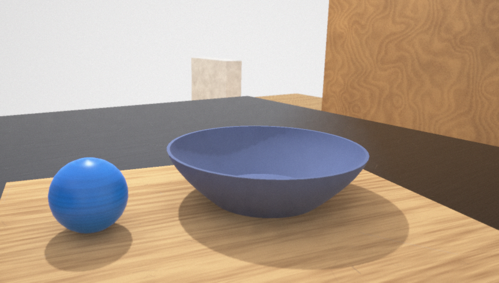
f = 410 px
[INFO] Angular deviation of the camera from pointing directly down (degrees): 76
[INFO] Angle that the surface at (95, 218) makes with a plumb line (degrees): 15
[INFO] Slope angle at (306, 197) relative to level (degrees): 51
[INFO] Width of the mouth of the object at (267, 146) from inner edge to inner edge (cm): 13
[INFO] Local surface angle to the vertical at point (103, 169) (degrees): 54
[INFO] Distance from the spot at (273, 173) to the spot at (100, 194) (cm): 14
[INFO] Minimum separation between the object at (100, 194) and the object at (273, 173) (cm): 3
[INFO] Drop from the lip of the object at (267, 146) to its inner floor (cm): 3
